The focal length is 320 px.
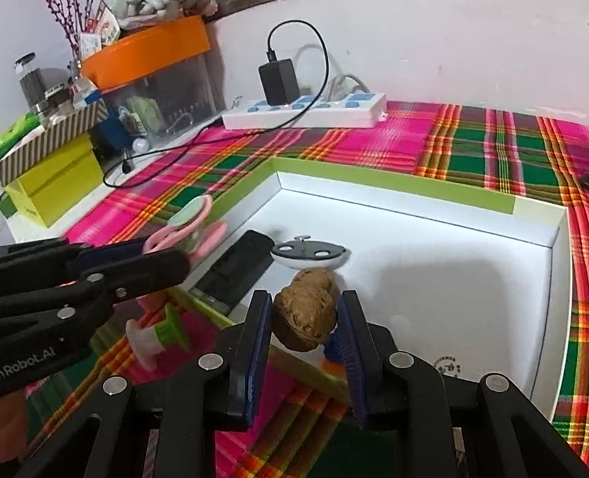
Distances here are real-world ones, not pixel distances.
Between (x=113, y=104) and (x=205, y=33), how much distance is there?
0.748 feet

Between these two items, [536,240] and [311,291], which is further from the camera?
[536,240]

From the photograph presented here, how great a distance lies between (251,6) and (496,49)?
418mm

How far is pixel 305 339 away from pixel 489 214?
15.0 cm

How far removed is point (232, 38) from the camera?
51.9 centimetres

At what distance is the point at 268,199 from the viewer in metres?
0.287

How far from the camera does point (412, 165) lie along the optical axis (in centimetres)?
28.7

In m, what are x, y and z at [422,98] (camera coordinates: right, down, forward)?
(0.192, -0.209, 0.419)

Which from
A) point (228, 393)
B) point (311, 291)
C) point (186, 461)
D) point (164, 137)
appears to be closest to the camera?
point (186, 461)

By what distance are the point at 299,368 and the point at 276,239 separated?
125 mm

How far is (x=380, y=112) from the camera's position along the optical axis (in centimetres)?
39.1

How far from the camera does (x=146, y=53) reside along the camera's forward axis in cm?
41.7

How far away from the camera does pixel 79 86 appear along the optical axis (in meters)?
0.504

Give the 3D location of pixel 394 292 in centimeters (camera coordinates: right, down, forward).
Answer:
(5.9, 3.2, 18.1)

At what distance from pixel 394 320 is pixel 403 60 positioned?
15.65 inches

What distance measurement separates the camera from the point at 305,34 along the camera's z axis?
449mm

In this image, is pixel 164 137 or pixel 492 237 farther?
pixel 164 137

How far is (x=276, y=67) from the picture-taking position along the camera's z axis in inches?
15.97

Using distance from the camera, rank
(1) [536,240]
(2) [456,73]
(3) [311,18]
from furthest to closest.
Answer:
(3) [311,18] → (2) [456,73] → (1) [536,240]

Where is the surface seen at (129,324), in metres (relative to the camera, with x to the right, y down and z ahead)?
(-0.102, 0.054, 0.174)

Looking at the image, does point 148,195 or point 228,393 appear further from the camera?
point 148,195

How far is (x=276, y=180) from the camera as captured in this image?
11.35 inches

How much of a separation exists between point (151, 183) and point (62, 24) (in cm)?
67.6
